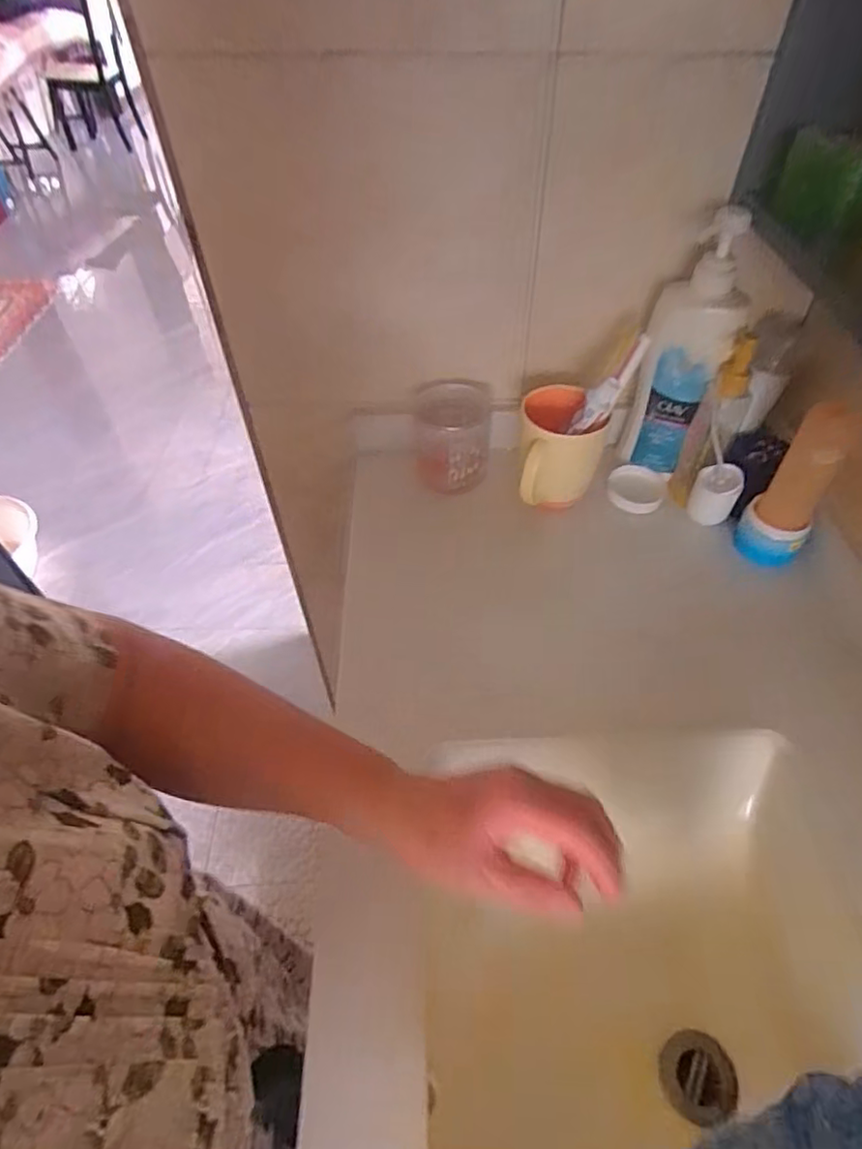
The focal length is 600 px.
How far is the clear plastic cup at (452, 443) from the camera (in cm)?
64.2
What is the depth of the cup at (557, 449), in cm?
61.3
